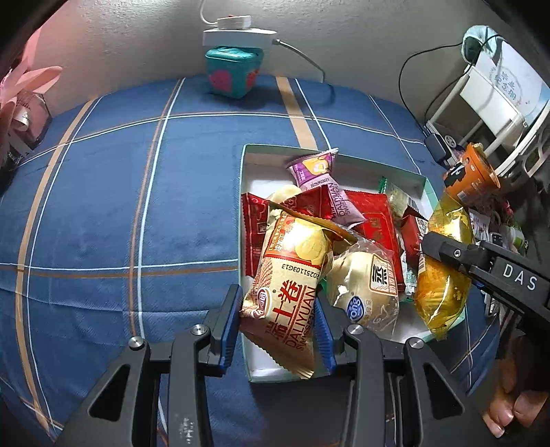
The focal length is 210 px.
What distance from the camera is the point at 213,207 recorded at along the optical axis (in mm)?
212

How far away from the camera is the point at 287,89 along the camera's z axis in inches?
13.28

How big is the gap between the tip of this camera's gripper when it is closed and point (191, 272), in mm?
92

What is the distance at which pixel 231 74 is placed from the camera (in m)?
0.252

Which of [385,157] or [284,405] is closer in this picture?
[284,405]

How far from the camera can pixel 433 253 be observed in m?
0.118

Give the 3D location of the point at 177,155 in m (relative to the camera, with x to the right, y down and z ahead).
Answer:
(-0.119, -0.099, 0.230)

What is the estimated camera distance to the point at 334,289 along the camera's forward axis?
0.122 meters

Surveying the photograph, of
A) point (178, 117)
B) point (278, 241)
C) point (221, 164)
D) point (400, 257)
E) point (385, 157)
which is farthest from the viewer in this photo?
point (385, 157)

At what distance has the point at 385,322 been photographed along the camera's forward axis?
121 mm

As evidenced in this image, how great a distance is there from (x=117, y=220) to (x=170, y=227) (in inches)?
2.71

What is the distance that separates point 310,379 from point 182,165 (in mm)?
268

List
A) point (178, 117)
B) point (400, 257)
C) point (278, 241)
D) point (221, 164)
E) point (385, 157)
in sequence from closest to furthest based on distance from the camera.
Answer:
point (278, 241) < point (400, 257) < point (221, 164) < point (178, 117) < point (385, 157)

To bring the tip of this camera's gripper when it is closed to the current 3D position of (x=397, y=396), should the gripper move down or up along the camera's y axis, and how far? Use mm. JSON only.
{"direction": "down", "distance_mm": 26}

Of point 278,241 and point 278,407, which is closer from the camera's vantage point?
point 278,241

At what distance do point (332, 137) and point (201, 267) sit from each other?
0.867ft

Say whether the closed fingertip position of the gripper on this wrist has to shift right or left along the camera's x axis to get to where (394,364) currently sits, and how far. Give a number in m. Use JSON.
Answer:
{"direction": "right", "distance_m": 0.048}

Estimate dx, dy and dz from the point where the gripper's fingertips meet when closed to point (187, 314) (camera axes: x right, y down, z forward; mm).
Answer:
(-76, 35, 37)

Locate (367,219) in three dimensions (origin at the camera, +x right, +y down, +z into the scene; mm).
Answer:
(99, -17, 205)

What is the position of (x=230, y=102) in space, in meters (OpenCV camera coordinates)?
(-0.071, -0.217, 0.290)

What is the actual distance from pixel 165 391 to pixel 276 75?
541 millimetres

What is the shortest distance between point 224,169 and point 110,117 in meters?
0.266

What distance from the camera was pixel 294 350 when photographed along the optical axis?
3.99 inches

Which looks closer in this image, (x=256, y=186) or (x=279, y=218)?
(x=279, y=218)

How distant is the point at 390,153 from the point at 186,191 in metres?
0.336

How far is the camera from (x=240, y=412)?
138mm

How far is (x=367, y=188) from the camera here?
0.859 feet
